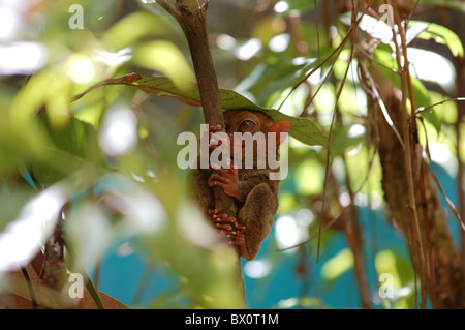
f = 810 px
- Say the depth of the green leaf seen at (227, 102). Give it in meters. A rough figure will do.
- 0.64 m
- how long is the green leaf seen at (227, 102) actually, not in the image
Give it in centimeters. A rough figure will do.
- 20 cm
